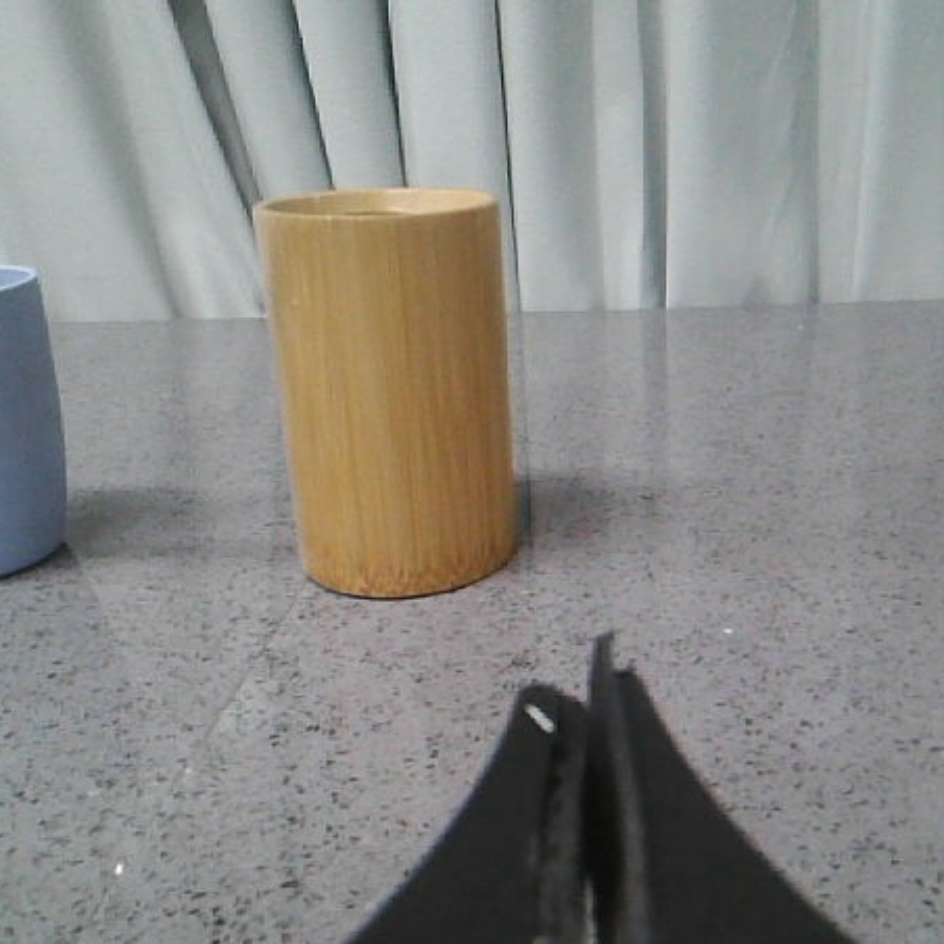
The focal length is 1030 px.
In reality, the tan bamboo holder is 3 inches wide.
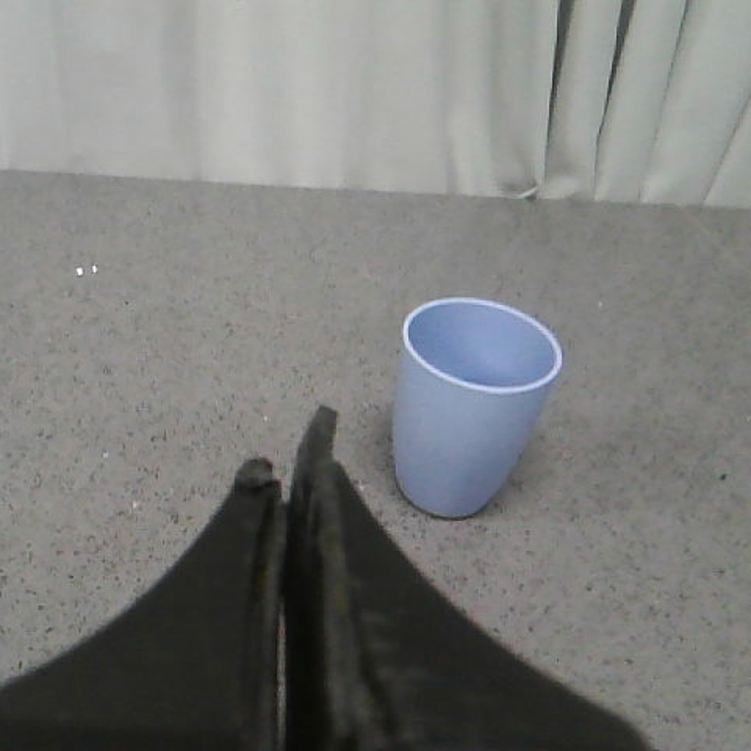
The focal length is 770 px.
In reality, the blue cup is 3 inches wide.
